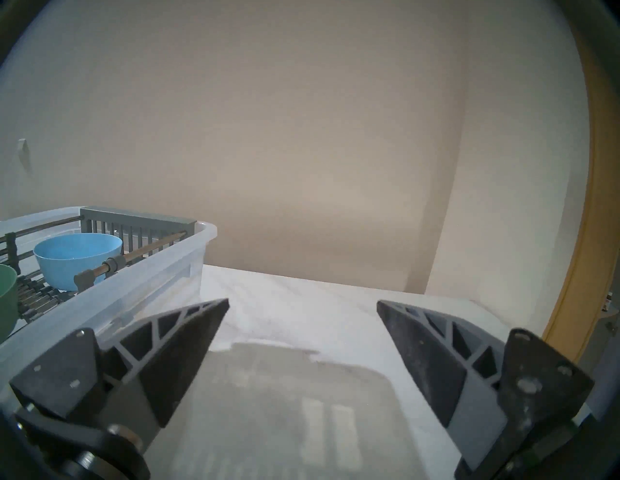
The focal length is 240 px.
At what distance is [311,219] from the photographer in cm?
101.1

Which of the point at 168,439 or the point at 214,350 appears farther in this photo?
the point at 214,350

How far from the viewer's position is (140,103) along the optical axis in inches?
33.56

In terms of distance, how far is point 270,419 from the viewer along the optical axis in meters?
0.300

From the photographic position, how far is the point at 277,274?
3.508ft

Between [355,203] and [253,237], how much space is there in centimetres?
46.1

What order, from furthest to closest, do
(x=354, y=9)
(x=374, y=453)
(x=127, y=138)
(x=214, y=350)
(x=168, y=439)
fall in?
(x=127, y=138) → (x=354, y=9) → (x=214, y=350) → (x=374, y=453) → (x=168, y=439)

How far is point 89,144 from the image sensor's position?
0.876m

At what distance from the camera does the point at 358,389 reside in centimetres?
37.5

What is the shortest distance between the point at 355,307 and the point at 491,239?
563 millimetres

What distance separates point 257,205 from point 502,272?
0.945 m

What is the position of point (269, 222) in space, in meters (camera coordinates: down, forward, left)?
(-0.065, 1.008, 0.159)

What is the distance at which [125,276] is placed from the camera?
0.554 ft

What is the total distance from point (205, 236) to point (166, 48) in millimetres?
1005

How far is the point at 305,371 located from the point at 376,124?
3.015 ft

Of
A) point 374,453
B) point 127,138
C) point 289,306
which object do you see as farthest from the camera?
point 127,138

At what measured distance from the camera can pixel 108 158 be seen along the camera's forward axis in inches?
35.41

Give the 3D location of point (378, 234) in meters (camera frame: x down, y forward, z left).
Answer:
(-0.016, 1.040, -0.320)

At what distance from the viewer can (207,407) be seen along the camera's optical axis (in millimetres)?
299

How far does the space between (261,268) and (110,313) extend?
0.899 m

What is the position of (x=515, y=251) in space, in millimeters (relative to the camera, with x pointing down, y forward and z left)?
(46, 663, -671)

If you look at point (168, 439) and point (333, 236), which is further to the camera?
point (333, 236)

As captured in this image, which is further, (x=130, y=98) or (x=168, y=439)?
(x=130, y=98)
